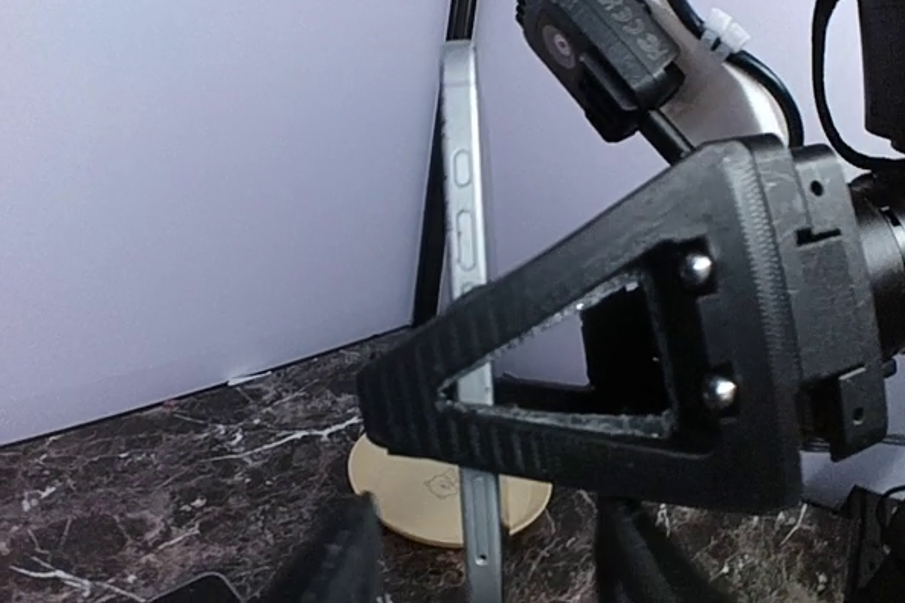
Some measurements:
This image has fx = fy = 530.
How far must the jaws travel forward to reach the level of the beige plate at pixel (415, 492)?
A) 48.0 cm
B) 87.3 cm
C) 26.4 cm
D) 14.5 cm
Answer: C
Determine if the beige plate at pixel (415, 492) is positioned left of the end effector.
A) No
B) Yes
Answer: B
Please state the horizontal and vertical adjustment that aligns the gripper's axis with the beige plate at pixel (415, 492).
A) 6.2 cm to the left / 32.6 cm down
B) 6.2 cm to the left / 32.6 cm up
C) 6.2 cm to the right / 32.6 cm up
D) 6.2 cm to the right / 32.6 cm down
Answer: A
